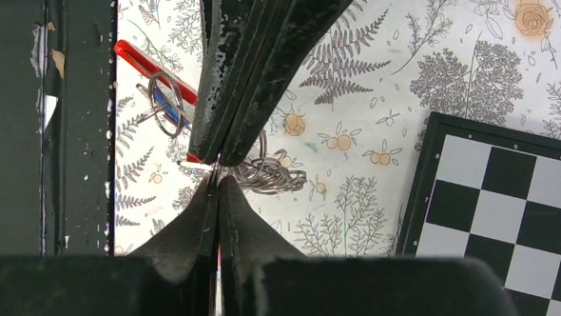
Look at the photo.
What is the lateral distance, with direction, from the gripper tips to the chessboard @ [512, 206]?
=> right 22.8cm
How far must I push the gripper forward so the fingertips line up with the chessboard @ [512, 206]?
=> 7.9cm
